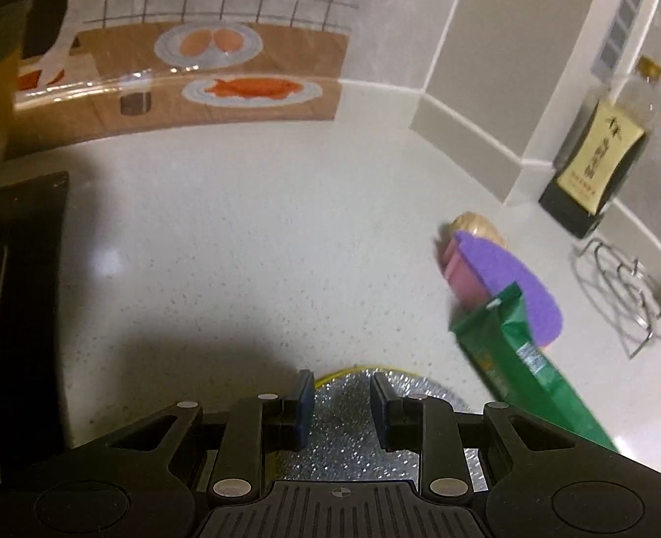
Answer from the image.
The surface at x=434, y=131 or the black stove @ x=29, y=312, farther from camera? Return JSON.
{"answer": "surface at x=434, y=131"}
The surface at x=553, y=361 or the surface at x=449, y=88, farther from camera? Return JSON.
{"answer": "surface at x=449, y=88"}
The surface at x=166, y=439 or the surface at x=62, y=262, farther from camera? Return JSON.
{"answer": "surface at x=62, y=262"}
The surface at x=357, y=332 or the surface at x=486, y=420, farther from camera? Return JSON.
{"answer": "surface at x=357, y=332"}
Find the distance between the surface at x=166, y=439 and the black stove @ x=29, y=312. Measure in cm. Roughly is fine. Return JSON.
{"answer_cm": 17}
